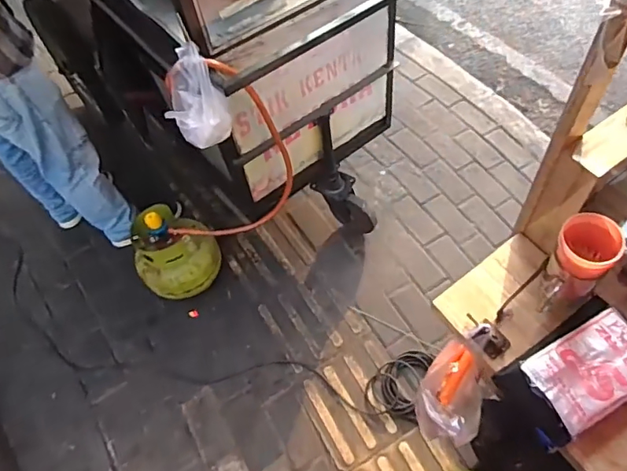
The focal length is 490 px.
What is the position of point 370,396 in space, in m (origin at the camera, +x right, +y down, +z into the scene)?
(0.174, 0.461, 1.451)

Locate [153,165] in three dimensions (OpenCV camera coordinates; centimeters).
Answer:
(-58.0, -26.9, 189.4)

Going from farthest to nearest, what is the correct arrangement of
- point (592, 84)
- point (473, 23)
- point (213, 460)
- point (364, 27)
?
point (473, 23)
point (213, 460)
point (364, 27)
point (592, 84)

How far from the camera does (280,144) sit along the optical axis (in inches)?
51.67

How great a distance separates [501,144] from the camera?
1876 mm

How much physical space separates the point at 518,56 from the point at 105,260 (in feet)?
6.712

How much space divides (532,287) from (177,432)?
115.3 centimetres

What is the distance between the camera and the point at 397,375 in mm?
1465

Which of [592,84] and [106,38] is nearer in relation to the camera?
[592,84]

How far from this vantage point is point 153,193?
6.304 feet

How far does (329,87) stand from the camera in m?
1.325

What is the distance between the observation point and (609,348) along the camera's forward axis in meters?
0.632

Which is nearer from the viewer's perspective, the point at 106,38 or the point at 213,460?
the point at 213,460

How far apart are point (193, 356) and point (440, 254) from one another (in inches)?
33.73

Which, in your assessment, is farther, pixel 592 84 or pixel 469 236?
pixel 469 236

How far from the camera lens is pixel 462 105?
198.4cm

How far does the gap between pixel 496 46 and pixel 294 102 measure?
157.0 centimetres

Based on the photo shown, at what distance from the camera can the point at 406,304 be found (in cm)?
157.8

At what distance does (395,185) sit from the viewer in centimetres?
181.2

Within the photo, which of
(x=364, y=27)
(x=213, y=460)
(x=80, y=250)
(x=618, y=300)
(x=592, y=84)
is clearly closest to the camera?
(x=592, y=84)

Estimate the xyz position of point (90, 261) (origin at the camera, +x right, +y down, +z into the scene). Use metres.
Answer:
(-0.726, 0.080, 1.730)

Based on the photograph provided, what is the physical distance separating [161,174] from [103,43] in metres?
0.502

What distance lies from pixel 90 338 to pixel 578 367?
1.449m
